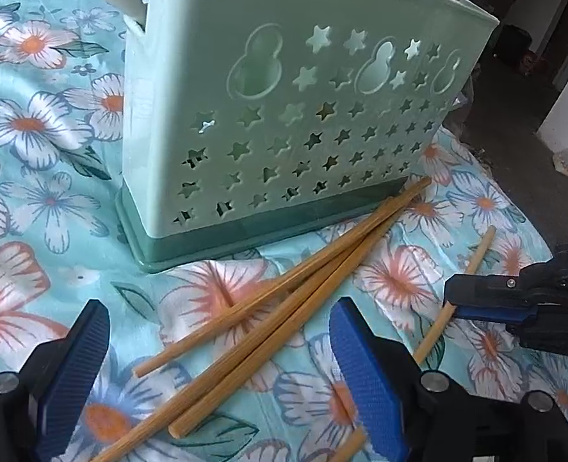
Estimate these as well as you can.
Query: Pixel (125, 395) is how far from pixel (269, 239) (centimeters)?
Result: Around 10.6 centimeters, point to point.
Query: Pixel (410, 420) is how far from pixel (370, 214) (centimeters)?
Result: Around 18.4 centimeters, point to point.
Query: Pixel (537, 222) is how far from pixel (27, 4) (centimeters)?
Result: Around 181.6 centimeters, point to point.
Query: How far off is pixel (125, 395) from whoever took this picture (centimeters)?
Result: 13.0 centimeters or so.
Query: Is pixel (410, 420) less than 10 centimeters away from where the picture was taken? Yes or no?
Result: yes
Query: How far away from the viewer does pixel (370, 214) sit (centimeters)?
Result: Depth: 24.9 centimeters.
